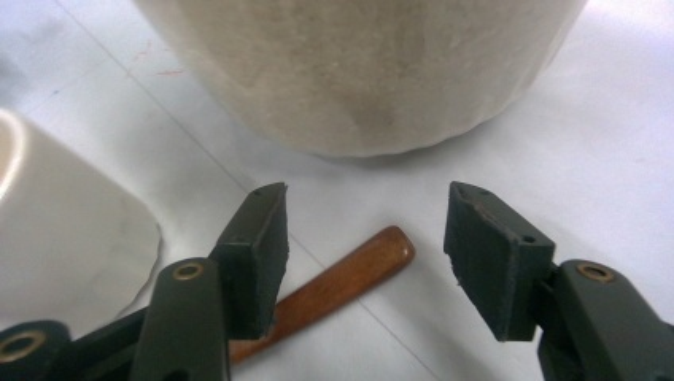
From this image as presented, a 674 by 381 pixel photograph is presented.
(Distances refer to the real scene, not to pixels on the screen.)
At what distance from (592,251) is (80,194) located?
17.3cm

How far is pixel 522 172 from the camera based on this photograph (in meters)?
0.138

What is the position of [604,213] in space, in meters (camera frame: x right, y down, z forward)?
(0.097, 0.009, 0.124)

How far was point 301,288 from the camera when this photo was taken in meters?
0.129

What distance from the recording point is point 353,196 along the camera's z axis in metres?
0.147

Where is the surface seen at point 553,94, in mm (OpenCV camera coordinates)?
(97, -43, 153)

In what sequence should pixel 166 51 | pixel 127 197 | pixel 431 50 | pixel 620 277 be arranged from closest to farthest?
1. pixel 620 277
2. pixel 431 50
3. pixel 127 197
4. pixel 166 51

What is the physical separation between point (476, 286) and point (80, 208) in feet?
0.394

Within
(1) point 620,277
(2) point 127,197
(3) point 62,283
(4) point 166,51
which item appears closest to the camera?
(1) point 620,277

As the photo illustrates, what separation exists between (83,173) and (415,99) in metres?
0.112

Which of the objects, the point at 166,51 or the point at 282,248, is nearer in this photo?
the point at 282,248

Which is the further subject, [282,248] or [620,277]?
[282,248]

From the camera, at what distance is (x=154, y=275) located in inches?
5.73

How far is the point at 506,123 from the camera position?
0.492 feet

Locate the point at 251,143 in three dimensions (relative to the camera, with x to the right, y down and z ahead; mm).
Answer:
(-42, -23, 172)

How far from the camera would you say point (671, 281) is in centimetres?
11.1

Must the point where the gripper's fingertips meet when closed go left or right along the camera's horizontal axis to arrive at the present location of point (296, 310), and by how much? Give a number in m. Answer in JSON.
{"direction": "left", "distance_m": 0.023}

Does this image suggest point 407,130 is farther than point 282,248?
Yes

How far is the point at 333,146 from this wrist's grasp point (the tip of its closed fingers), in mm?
30

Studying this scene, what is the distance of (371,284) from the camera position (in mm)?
125

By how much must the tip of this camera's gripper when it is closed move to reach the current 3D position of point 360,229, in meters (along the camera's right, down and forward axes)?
(0.001, 0.009, 0.027)

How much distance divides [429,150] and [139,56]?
0.206 meters

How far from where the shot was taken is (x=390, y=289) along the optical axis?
0.412ft

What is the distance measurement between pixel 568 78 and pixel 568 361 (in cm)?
14.0

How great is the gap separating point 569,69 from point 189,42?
0.529 ft

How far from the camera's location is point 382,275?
0.125m

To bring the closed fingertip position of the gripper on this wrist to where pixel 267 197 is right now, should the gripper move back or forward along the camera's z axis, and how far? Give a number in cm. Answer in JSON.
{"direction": "back", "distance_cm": 2.0}
